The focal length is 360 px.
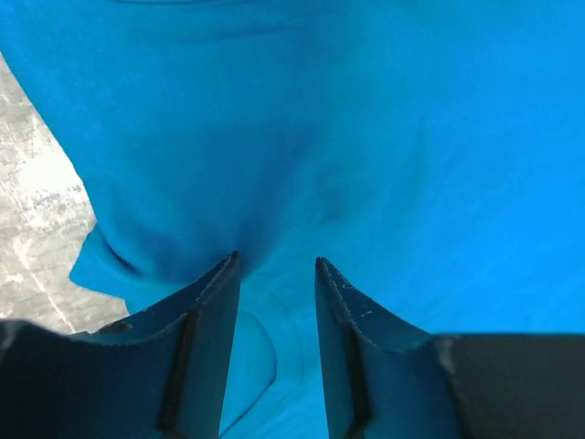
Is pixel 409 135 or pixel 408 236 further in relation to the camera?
pixel 408 236

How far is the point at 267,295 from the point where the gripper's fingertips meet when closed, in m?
0.05

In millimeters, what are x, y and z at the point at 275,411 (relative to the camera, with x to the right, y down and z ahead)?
(-11, 129, 243)

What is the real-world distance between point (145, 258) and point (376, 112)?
117mm

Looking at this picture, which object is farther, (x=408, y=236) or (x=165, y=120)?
(x=408, y=236)

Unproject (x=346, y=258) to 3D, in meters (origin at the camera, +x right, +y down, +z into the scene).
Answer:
(0.030, 0.020, 0.195)

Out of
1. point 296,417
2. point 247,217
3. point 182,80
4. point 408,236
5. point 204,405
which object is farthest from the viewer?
point 296,417

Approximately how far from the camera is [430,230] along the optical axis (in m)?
0.20

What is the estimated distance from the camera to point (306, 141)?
0.496 ft

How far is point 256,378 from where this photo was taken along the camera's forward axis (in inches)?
8.71

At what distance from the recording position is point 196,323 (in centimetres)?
8.0

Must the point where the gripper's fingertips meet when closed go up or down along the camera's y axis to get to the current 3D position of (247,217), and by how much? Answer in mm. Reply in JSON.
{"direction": "up", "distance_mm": 20}

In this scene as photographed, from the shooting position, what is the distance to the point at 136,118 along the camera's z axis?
0.428 feet

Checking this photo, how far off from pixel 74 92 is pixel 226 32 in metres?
0.06

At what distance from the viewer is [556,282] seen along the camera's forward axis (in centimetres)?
26.5

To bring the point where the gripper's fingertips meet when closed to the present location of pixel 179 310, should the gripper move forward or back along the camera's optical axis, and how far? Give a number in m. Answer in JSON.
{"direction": "back", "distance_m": 0.062}

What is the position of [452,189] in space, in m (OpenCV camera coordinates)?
(0.086, -0.017, 0.190)

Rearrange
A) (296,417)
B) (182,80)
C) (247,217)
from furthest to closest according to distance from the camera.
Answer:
1. (296,417)
2. (247,217)
3. (182,80)

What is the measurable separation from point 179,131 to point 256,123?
0.03 m

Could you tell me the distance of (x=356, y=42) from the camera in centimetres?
13.8

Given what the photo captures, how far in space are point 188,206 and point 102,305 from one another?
6.9 cm

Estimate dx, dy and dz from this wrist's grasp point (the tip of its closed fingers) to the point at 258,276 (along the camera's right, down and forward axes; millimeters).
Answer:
(-11, 10, 34)

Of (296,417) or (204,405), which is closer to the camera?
(204,405)

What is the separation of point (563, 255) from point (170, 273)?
0.867 ft

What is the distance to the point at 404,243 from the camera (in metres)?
0.20

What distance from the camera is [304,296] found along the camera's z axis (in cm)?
20.0
